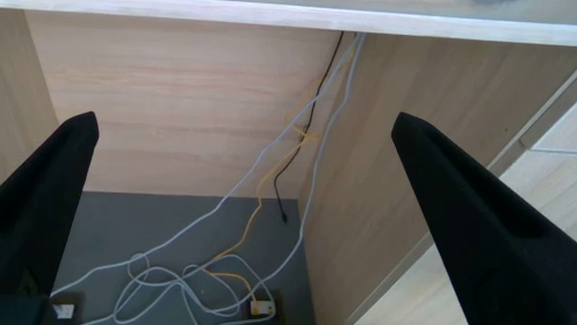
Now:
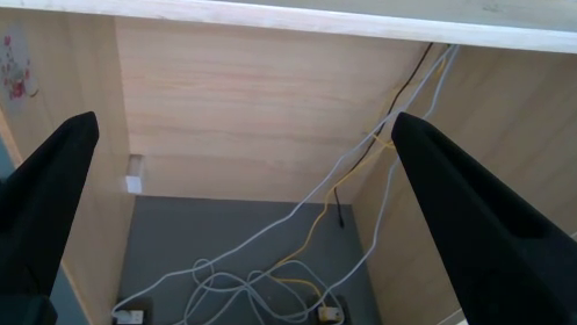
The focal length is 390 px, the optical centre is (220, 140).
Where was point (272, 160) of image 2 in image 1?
[207, 154]
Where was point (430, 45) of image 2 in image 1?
[341, 35]
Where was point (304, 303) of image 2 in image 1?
[237, 297]
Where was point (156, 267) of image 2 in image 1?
[91, 261]
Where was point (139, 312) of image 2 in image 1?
[70, 307]
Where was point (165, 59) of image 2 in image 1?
[80, 54]
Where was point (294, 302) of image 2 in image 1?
[226, 296]
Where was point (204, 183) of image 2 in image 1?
[145, 178]
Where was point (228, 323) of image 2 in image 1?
[157, 316]
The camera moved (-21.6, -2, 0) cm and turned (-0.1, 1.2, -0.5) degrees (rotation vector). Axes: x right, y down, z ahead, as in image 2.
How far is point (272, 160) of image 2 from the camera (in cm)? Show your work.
Match in image 1: (207, 154)
Lens distortion: small
Corrected for the turn = (207, 154) rotated by (0.1, -1.2, 0.5) degrees = (199, 153)
Disparity in x = 199 − 272 = -73 px
Pixels from centre = 199 − 220 = -21 px
Depth = (focal length × move right − pixels from centre × move ahead) / disparity = (390 × (-21.6) − (-21) × 0) / (-73) = (-8424 − 0) / (-73) = -8424 / (-73) = 115.4 cm
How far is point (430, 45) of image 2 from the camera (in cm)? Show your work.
Match in image 1: (341, 35)
Lens distortion: small
Corrected for the turn = (341, 35) rotated by (0.1, -1.2, 0.5) degrees = (333, 36)
Disparity in x = 333 − 430 = -97 px
Pixels from centre = 333 − 220 = 113 px
Depth = (focal length × move right − pixels from centre × move ahead) / disparity = (390 × (-21.6) − 113 × 0) / (-97) = (-8424 − 0) / (-97) = -8424 / (-97) = 86.8 cm
